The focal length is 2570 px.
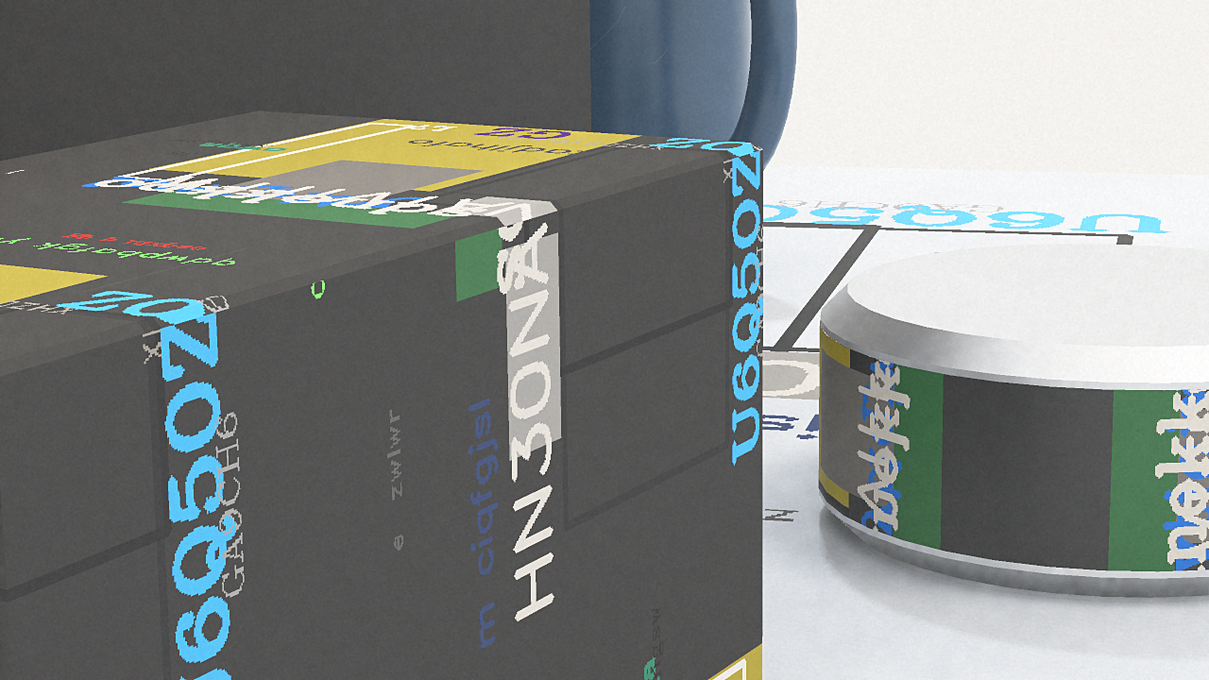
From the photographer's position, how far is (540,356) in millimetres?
239

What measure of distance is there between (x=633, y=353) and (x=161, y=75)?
14.8 cm

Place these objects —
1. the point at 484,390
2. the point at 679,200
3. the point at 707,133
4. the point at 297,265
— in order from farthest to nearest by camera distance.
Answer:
1. the point at 707,133
2. the point at 679,200
3. the point at 484,390
4. the point at 297,265

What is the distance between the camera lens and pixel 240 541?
201 mm

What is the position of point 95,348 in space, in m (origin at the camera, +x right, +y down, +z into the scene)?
(-0.036, 0.001, 0.183)

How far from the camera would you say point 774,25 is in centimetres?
53.6

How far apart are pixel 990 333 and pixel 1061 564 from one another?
33mm

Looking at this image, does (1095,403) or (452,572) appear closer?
(452,572)

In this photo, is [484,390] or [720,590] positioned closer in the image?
[484,390]

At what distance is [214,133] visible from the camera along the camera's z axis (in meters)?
0.288

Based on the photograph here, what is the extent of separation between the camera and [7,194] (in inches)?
9.75

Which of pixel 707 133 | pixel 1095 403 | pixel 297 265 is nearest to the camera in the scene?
pixel 297 265

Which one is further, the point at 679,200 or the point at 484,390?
the point at 679,200

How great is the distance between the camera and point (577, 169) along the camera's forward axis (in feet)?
0.849

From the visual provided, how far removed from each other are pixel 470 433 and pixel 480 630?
1.9cm

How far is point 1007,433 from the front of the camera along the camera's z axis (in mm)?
346

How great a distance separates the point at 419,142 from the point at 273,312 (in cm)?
8.0

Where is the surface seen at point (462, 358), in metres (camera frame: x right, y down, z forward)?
(-0.013, 0.002, 0.227)

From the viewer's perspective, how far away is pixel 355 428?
0.700ft

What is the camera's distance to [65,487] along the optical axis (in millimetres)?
182

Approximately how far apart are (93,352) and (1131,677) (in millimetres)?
175

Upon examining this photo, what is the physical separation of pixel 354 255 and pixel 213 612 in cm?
3.3

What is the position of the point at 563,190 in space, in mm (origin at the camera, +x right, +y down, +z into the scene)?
(-4, -14, 246)
